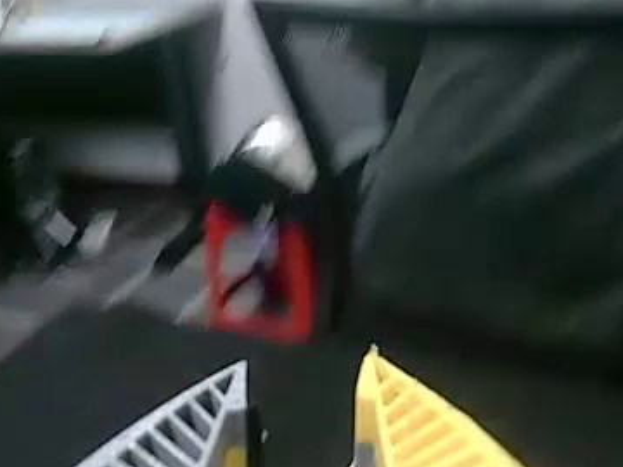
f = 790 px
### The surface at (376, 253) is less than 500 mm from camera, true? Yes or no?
no

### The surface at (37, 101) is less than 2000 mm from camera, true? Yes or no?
no

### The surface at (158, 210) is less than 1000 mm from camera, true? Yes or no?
no

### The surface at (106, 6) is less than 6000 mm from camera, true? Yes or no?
yes

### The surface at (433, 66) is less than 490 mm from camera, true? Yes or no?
no

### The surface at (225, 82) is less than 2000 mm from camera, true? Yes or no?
no

